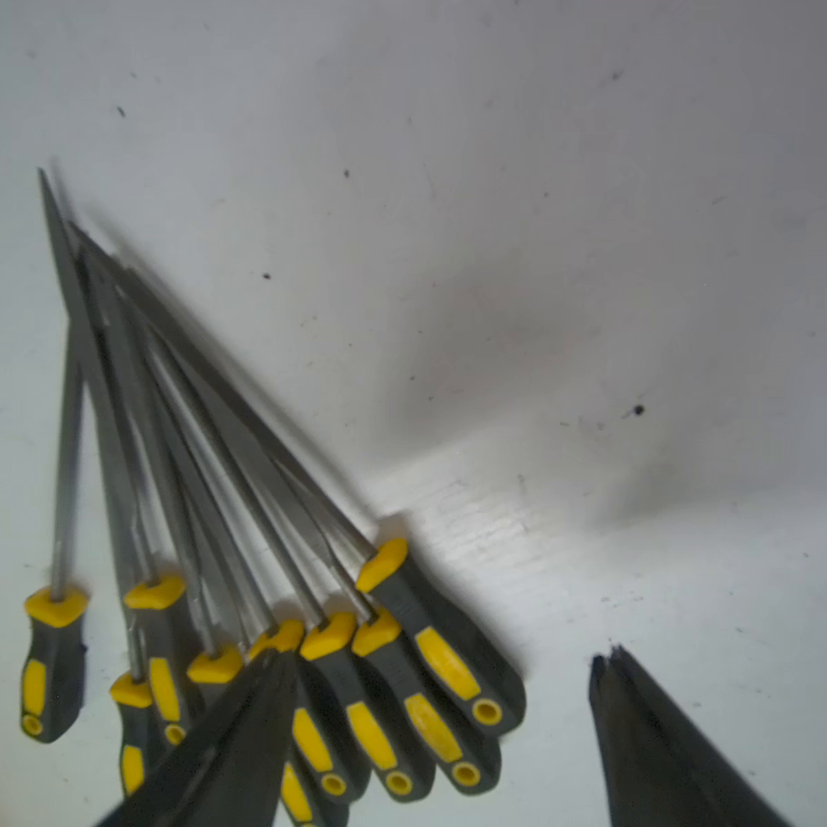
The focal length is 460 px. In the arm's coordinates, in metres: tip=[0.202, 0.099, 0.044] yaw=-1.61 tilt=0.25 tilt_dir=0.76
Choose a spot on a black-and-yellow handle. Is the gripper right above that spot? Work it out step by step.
Black-and-yellow handle: at (56, 659)
Going straight down, the gripper lands at: (461, 555)
Gap right in the image ≈ -0.141 m
Gap up in the image ≈ -0.050 m
Image right, in the arm's axes = (cos(yaw), sin(yaw)) = (cos(-1.61), sin(-1.61)) = (-0.039, -0.999)
Image up, in the arm's axes = (-sin(yaw), cos(yaw)) = (0.999, -0.039)
Move = gap right × image right + gap up × image up = -0.141 × (-0.039, -0.999) + (-0.050) × (0.999, -0.039) = (-0.044, 0.143) m
New position = tip + move = (0.202, 0.099) + (-0.044, 0.143) = (0.158, 0.242) m
Distance to move = √((-0.044)² + 0.143²) = 0.150 m
Lined up (within 0.02 m)? 0.150 ≥ 0.02, so no
